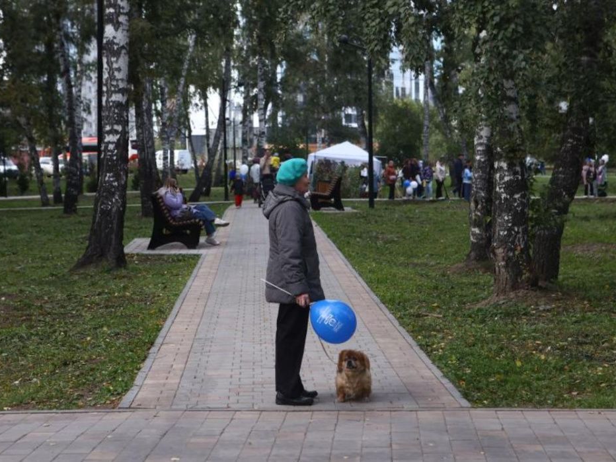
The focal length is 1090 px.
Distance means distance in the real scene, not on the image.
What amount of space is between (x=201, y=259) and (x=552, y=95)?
7.48m

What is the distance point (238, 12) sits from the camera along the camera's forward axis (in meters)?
34.6

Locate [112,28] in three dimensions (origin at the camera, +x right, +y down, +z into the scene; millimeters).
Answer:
(-3002, -3119, 16737)

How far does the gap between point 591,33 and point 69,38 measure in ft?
108

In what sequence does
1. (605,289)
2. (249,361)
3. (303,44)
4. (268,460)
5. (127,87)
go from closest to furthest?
(268,460) → (249,361) → (605,289) → (127,87) → (303,44)

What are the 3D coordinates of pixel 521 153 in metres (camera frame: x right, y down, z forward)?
(2.37, -0.87, 12.13)

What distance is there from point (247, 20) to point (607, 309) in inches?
1027

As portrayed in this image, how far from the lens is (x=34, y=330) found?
36.3 ft

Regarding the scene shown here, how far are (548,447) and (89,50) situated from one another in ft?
137

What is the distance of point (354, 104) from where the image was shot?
6822cm

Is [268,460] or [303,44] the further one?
[303,44]

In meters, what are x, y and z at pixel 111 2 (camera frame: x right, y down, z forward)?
(-3.01, -3.50, 16.67)

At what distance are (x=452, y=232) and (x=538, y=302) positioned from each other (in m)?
11.9

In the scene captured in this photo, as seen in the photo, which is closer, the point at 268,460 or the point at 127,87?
the point at 268,460

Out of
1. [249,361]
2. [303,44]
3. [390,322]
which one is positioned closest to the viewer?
[249,361]

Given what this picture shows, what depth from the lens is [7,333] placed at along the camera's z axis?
35.7 ft

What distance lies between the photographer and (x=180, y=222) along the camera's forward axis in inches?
788

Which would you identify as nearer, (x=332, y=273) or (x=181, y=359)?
(x=181, y=359)

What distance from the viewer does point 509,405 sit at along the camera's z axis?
25.3ft

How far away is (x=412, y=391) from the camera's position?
7.91 m

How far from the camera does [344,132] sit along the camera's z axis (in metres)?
76.8

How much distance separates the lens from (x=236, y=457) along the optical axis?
20.2ft

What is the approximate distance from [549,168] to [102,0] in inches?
1515
